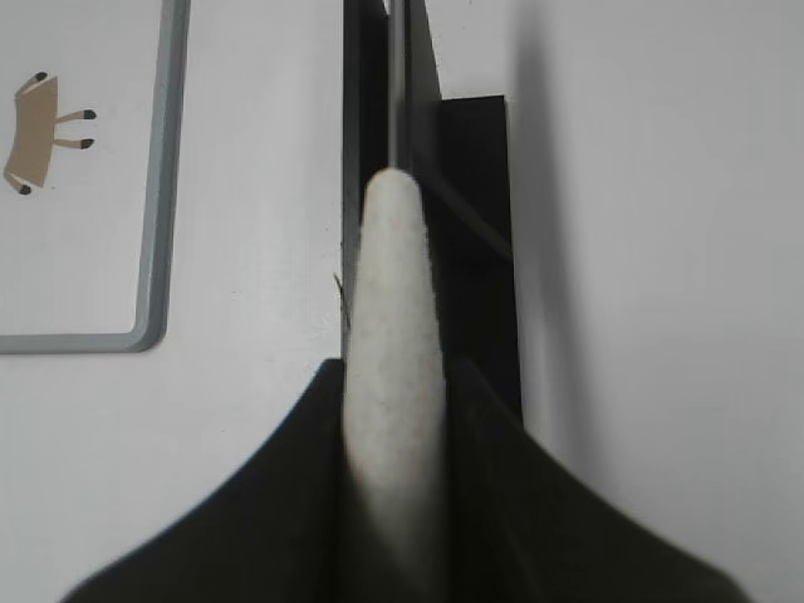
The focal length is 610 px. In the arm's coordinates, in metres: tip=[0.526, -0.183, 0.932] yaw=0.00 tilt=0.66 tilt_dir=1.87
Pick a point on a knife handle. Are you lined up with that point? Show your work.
Knife handle: at (396, 341)
Spot straight below the gripper: (398, 407)
Error right in the picture ~ 0.005 m
Error up in the picture ~ 0.010 m
Picture right, in the arm's axes = (cos(yaw), sin(yaw)) = (cos(0.00), sin(0.00)) = (1.000, 0.000)
Picture up, in the arm's axes = (-sin(yaw), cos(yaw)) = (0.000, 1.000)
Move = error right * picture right + error up * picture up = 0.005 * (1.000, 0.000) + 0.010 * (0.000, 1.000) = (0.005, 0.010) m
Goal = tip + move = (0.526, -0.183) + (0.005, 0.010) = (0.531, -0.173) m
Length of the move = sqrt(0.005**2 + 0.010**2) = 0.011 m
Lined up (within 0.02 m)? 0.011 < 0.02, so yes
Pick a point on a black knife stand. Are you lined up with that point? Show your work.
Black knife stand: at (471, 189)
Spot straight below the gripper: (398, 407)
Error right in the picture ~ 0.004 m
Error up in the picture ~ 0.097 m
Picture right, in the arm's axes = (cos(yaw), sin(yaw)) = (cos(0.00), sin(0.00)) = (1.000, 0.000)
Picture up, in the arm's axes = (-sin(yaw), cos(yaw)) = (0.000, 1.000)
Move = error right * picture right + error up * picture up = 0.004 * (1.000, 0.000) + 0.097 * (0.000, 1.000) = (0.004, 0.097) m
Goal = tip + move = (0.526, -0.183) + (0.004, 0.097) = (0.530, -0.086) m
Length of the move = sqrt(0.004**2 + 0.097**2) = 0.097 m
Lined up (within 0.02 m)? 0.097 >= 0.02, so no
